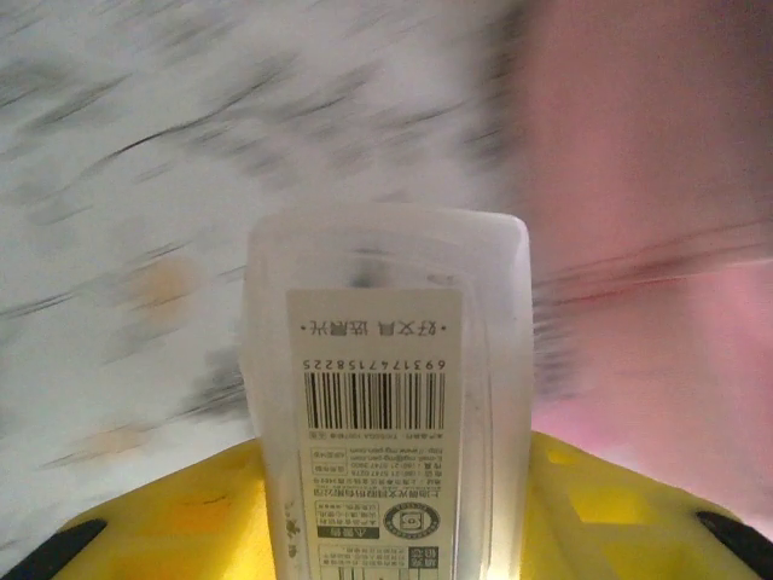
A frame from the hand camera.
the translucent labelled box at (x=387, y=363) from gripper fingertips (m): 0.04
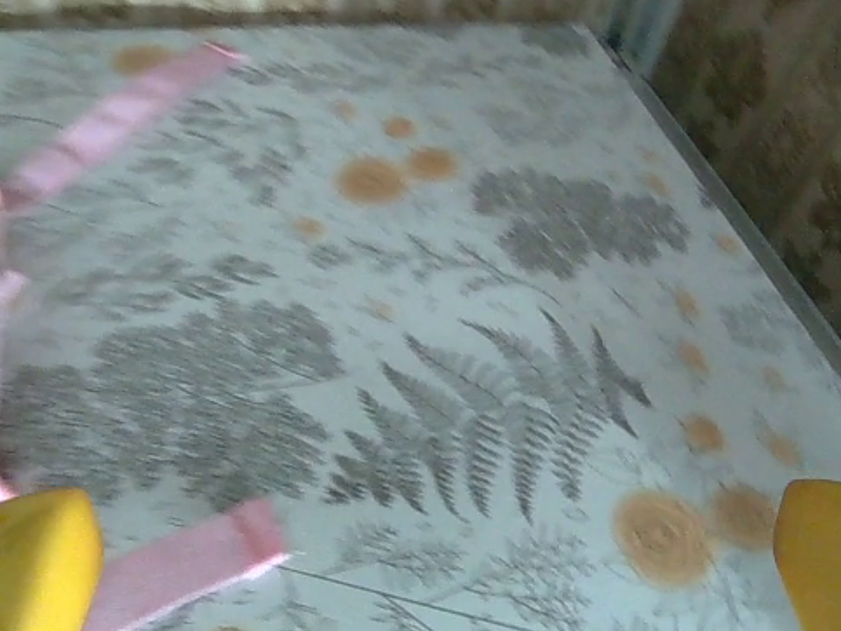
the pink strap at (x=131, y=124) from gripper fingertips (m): 0.37
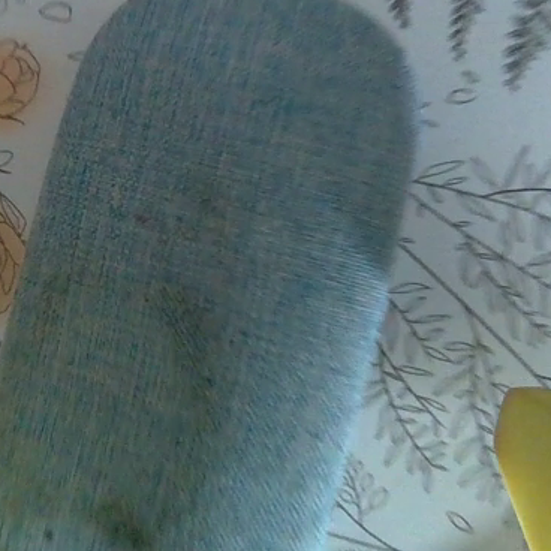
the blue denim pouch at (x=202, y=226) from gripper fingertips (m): 0.03
